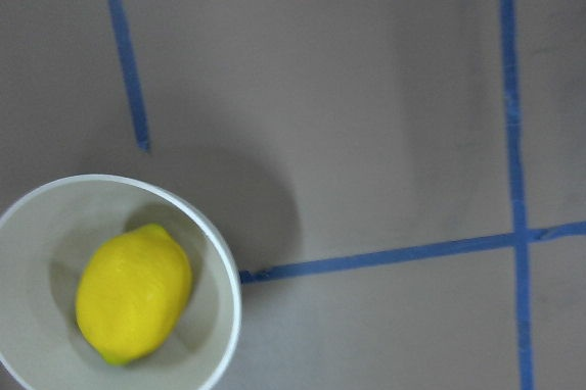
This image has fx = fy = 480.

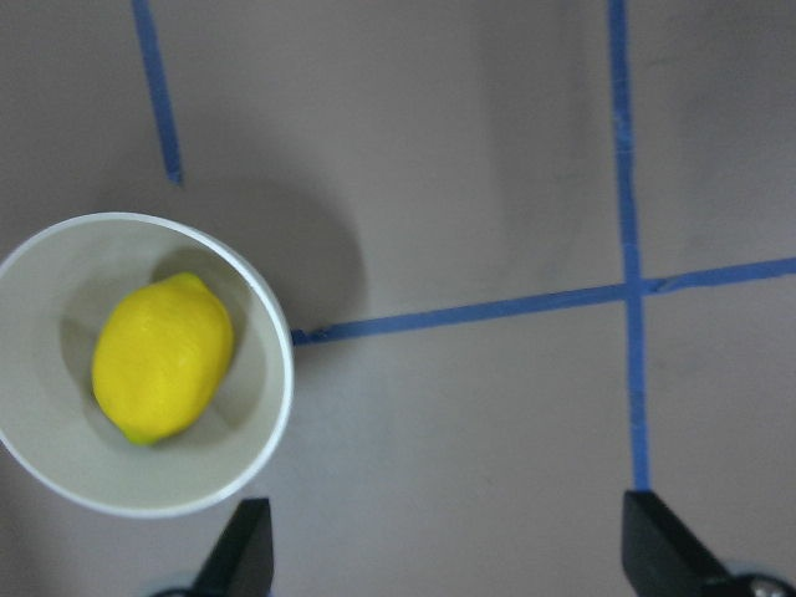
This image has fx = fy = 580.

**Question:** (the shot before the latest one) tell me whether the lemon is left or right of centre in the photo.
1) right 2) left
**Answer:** 2

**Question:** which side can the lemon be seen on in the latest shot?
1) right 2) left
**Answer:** 2

